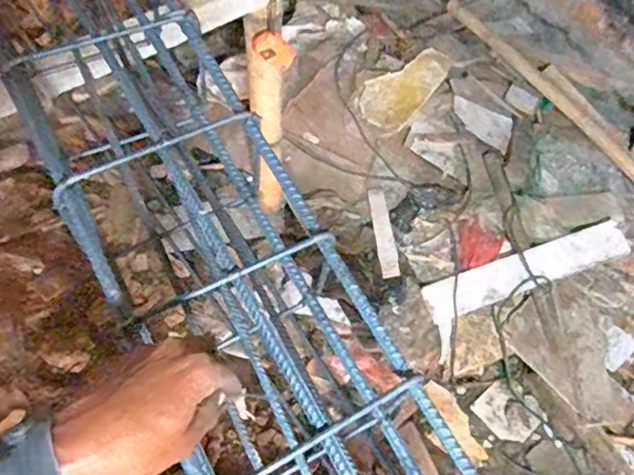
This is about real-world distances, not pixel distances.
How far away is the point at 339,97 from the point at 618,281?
92.6 cm

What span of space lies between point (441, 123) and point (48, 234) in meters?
1.150

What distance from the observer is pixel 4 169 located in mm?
1624

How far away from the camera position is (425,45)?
1.664m

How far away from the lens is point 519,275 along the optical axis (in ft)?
4.699

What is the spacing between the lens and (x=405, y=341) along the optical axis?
4.507 ft

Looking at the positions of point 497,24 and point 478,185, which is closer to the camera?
point 478,185

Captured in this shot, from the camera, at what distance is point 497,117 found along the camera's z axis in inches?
64.73

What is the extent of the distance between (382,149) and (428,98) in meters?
0.209

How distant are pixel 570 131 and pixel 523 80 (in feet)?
0.883

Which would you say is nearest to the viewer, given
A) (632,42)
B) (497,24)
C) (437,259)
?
(437,259)

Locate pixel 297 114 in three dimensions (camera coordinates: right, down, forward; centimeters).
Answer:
(-5.6, -34.5, 155.0)

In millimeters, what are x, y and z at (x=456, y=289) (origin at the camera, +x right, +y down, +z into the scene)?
(355, 132, 1407)

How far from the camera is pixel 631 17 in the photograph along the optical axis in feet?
5.435

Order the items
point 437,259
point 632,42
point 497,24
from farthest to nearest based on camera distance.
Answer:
point 497,24, point 632,42, point 437,259

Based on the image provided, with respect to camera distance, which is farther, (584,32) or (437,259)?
(584,32)

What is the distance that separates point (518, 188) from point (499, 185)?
0.168ft

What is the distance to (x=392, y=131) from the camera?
1.530 meters

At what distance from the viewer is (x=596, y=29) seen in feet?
5.616

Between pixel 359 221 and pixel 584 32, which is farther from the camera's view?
pixel 584 32

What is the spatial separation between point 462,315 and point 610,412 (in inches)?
16.05

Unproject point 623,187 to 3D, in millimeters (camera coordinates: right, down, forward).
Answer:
(909, -149, 1639)

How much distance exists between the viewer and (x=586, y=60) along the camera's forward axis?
1.737 metres
